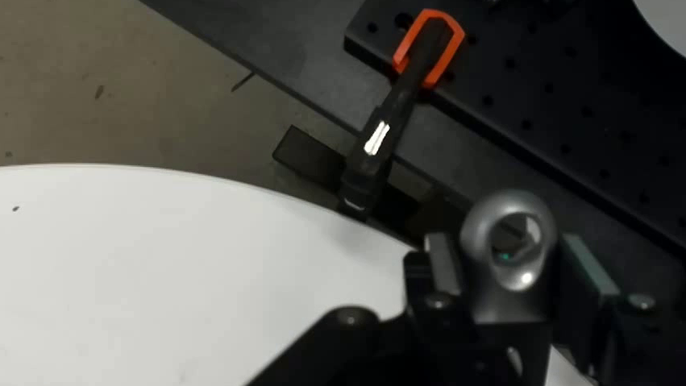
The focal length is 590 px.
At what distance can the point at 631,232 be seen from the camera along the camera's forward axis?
329mm

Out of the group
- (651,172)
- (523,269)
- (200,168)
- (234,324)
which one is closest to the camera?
(523,269)

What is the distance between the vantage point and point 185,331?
37.2 centimetres

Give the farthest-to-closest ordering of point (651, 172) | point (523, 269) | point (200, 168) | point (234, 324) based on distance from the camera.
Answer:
point (200, 168) > point (234, 324) > point (651, 172) > point (523, 269)

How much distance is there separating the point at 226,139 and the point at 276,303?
2.555 feet

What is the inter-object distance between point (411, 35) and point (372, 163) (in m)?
0.085

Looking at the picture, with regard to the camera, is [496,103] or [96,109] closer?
[496,103]

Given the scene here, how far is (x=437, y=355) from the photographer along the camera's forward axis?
101 mm

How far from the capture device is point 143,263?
380 mm

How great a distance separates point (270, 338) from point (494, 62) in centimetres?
21.3

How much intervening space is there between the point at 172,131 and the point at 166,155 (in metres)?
0.046

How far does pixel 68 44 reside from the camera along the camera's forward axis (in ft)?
3.753

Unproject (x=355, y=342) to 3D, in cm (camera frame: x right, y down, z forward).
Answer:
(0.2, 2.8, 11.1)

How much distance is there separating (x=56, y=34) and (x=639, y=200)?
111.7 cm

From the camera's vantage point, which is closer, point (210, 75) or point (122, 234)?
point (122, 234)

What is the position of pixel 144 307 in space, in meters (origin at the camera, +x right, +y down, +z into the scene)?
(-0.122, 0.071, 0.375)

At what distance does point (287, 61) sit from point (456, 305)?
245mm

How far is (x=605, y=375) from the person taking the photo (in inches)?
5.11

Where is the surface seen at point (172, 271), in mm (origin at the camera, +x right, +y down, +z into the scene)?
(-106, 50, 378)

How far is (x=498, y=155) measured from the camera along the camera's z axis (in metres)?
0.336

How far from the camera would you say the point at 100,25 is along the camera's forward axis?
3.777ft

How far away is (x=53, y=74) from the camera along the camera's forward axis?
1134 mm

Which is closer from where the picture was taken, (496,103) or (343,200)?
(496,103)
